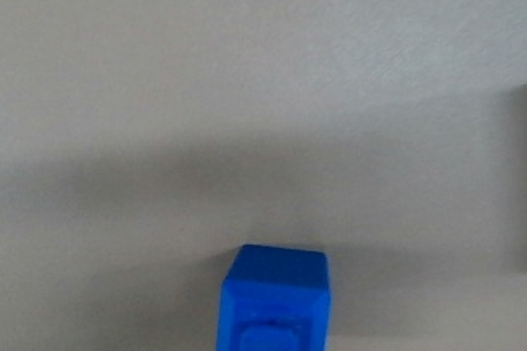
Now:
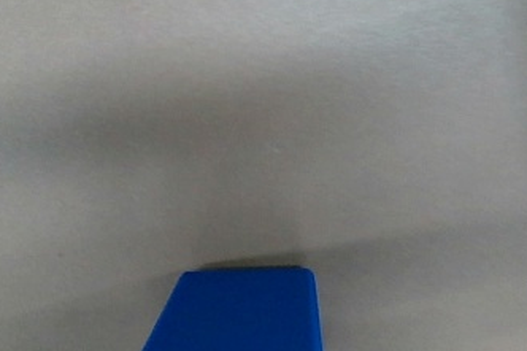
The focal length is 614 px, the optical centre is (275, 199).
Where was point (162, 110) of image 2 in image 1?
[261, 142]
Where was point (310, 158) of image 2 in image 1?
[352, 183]
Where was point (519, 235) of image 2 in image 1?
[485, 249]
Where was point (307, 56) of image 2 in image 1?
[358, 118]
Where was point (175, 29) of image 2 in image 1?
[276, 92]
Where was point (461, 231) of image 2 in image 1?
[447, 242]
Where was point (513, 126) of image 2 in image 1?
[486, 176]
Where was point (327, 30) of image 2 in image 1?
[372, 103]
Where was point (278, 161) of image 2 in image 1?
[332, 183]
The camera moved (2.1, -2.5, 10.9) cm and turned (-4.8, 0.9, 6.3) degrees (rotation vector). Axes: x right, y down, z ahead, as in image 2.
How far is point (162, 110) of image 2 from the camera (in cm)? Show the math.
Match in image 1: (261, 142)
Lens distortion: small
With the camera's turn undone = (261, 142) rotated by (4.8, -0.9, -6.3) degrees = (242, 92)
Disparity in x = 242 - 162 = 80 px
Pixels from centre = 242 - 275 = -33 px
Depth = (focal length * move right - pixels from centre * move ahead) / disparity = (614 * 2.1 - (-33) * 10.9) / 80 = (1289.4 - (-359.7)) / 80 = 1649.1 / 80 = 20.6 cm
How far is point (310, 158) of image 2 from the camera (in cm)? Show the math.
Match in image 1: (352, 183)
Lens distortion: small
With the camera's turn undone = (352, 183) rotated by (4.8, -0.9, -6.3) degrees = (338, 124)
Disparity in y = 124 - 158 = -34 px
Pixels from centre = 124 - 199 = -75 px
Depth = (focal length * move down - pixels from centre * move ahead) / disparity = (614 * (-2.5) - (-75) * 10.9) / (-34) = (-1535 - (-817.5)) / (-34) = -717.5 / (-34) = 21.1 cm
